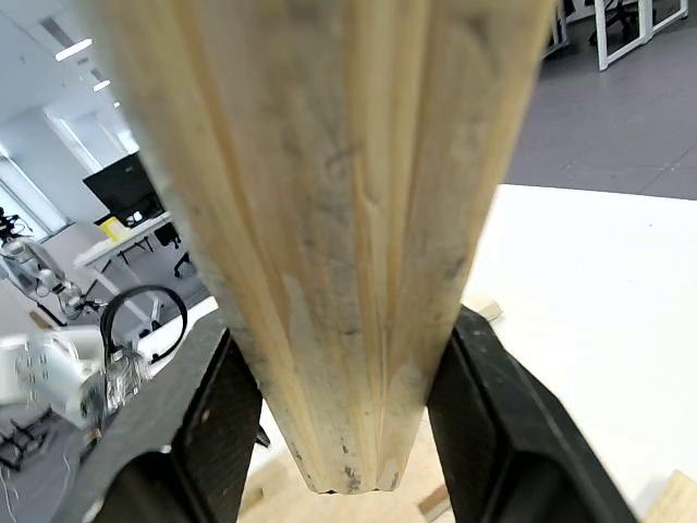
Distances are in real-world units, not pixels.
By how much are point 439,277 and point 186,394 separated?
4.7 centimetres

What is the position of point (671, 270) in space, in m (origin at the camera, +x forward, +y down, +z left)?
(0.284, -0.009, -0.282)

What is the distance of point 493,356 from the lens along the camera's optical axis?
0.06m

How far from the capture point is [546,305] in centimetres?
31.7

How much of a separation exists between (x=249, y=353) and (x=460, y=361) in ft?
0.13

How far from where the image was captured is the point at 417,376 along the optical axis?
7.2cm

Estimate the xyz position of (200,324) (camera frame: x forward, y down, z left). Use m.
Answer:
(0.072, 0.009, 0.032)

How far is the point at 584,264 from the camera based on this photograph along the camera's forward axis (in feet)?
1.09

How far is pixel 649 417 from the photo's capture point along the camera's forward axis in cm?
21.4

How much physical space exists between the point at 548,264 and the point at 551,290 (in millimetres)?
42

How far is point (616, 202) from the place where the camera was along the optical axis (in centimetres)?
37.7

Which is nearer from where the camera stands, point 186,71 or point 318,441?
point 186,71

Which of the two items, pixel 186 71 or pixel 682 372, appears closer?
pixel 186 71

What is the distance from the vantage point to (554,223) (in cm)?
39.9

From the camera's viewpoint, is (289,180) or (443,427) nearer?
(289,180)

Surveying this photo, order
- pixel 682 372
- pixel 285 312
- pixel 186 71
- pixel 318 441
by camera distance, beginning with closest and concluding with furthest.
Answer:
pixel 186 71, pixel 285 312, pixel 318 441, pixel 682 372

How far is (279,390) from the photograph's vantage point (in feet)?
0.24

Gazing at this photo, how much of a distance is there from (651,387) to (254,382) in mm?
282

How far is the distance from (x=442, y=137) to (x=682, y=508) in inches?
9.26

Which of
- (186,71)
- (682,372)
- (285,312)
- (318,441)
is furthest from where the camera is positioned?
(682,372)

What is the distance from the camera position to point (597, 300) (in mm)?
297

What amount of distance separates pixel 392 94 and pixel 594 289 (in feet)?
1.15

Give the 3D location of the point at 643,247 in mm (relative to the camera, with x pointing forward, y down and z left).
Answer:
(315, -32, -284)
